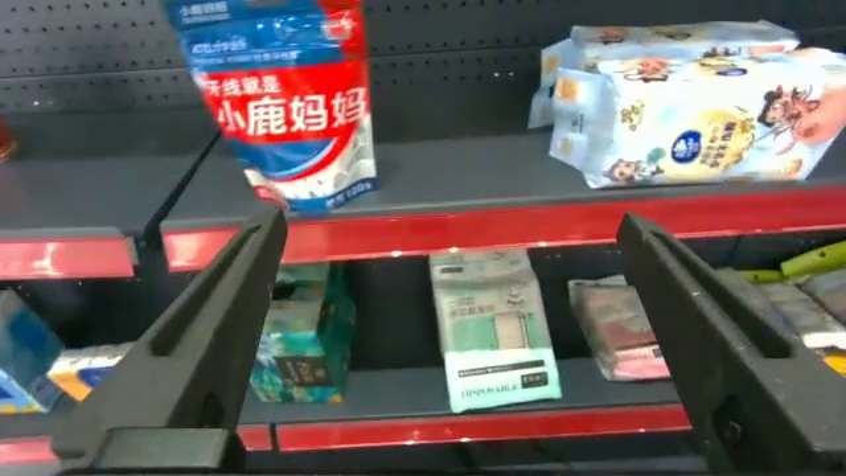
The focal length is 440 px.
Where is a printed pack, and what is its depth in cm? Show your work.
Pixel: (709, 119)
Opposite edges: (696, 60), (700, 180)
Apparent size = sqrt((700 - 696)**2 + (180 - 60)**2) = 120 px
Real size ~ 10.7 cm
Depth = focal length * real size / apparent size = 440 * 10.7 / 120 = 39.2 cm
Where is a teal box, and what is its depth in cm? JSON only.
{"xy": [300, 364], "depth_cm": 59.4}
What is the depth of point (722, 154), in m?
0.388
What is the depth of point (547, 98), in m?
0.491
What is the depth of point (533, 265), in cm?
82.6
